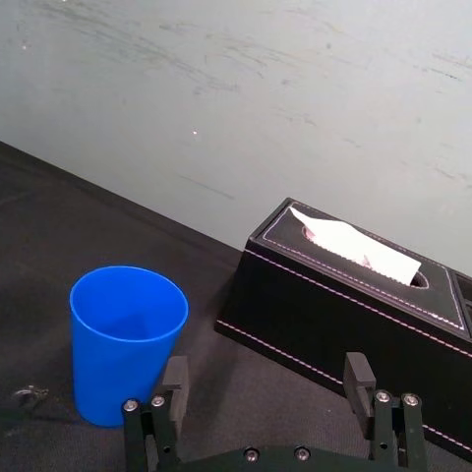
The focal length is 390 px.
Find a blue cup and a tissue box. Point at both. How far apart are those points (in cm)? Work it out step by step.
Blue cup: at (130, 312), depth ≈ 25.1 cm
Tissue box: at (444, 338), depth ≈ 26.8 cm
Difference across the image ≈ 21.5 cm
Depth difference = 26.8 - 25.1 = 1.7 cm
Straight-line distance = √(difference across the image² + depth difference²) = √(21.5² + 1.7²) = 21.6 cm
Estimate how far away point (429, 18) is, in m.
0.537
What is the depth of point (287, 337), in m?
0.313
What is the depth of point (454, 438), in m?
0.294
